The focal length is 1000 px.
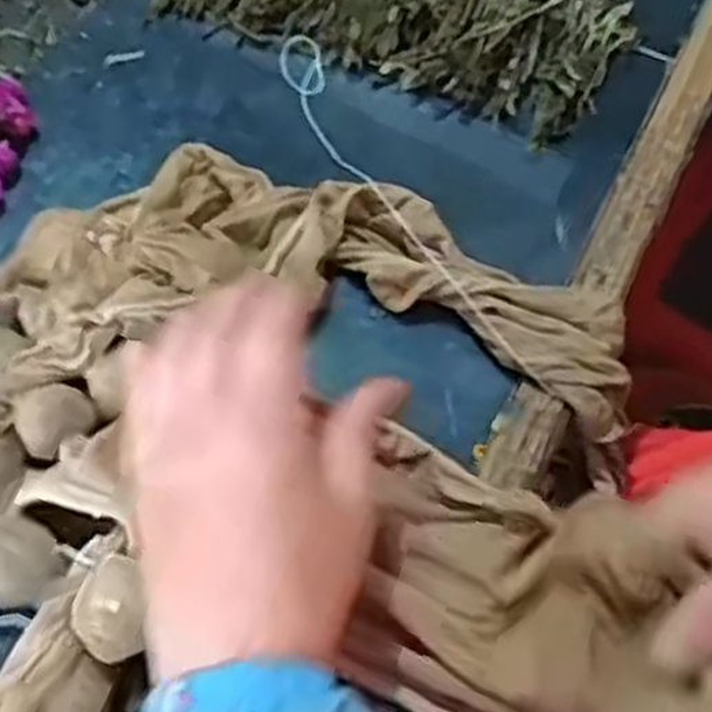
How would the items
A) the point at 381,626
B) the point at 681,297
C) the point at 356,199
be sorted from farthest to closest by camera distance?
the point at 681,297
the point at 356,199
the point at 381,626

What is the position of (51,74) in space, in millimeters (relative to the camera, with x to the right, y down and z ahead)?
(-169, -156, 533)

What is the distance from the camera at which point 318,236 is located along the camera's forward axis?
470 millimetres

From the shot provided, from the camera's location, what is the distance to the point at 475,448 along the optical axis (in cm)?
44.9

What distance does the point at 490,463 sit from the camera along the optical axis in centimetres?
44.3

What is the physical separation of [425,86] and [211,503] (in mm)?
299

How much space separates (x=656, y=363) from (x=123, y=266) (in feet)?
2.54

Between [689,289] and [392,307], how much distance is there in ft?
2.05

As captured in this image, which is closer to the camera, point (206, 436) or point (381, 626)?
point (206, 436)

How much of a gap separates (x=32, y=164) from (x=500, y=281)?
24.7 cm

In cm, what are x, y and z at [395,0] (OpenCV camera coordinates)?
(2.2, -19.9, 53.5)

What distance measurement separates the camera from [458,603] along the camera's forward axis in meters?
0.41

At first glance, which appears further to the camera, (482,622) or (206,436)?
(482,622)

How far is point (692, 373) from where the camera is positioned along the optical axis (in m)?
1.07

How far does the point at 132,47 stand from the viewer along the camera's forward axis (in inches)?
21.40

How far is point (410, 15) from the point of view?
1.745ft

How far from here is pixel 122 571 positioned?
374 mm

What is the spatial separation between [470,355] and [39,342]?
0.638 feet

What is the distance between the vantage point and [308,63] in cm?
53.8

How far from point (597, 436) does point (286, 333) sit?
0.567 feet

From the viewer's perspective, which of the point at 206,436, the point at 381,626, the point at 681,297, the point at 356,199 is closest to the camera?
the point at 206,436

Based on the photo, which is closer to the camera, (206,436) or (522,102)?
(206,436)

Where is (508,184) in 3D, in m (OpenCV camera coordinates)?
(0.082, -0.093, 0.527)
